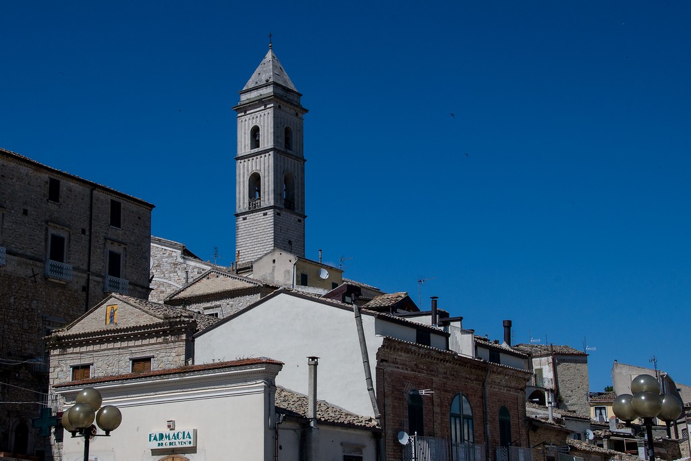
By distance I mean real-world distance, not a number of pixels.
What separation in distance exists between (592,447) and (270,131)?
145 feet

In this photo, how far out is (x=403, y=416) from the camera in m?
30.3

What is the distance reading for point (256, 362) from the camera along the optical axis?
22.6m

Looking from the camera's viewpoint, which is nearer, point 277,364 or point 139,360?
point 277,364

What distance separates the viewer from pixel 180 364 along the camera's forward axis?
106 ft

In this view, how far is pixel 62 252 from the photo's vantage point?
43625mm

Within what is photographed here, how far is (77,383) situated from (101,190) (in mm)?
22359

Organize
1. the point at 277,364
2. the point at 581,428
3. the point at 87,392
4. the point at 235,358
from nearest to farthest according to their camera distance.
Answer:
the point at 87,392, the point at 277,364, the point at 235,358, the point at 581,428

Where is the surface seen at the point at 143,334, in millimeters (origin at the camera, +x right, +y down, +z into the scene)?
(-7220, 3712, 33844)

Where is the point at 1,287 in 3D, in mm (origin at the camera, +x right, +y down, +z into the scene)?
(-14573, 2403, 40156)

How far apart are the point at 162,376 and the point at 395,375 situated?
29.1 ft

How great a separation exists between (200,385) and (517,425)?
59.0ft

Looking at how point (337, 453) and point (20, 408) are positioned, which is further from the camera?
point (20, 408)

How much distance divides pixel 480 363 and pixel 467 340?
99 centimetres

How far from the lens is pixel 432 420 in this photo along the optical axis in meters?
31.8

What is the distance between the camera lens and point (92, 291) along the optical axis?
44750mm

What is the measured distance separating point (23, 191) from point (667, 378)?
42.5 meters

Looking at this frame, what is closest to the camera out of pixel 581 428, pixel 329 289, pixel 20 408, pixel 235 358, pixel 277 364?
pixel 277 364

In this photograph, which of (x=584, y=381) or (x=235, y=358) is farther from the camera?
(x=584, y=381)

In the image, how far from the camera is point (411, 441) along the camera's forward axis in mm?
29906

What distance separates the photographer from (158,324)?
3347cm

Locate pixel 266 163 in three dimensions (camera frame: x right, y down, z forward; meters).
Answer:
(-6.60, -5.66, 79.50)

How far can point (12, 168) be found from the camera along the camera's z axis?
41.8 metres
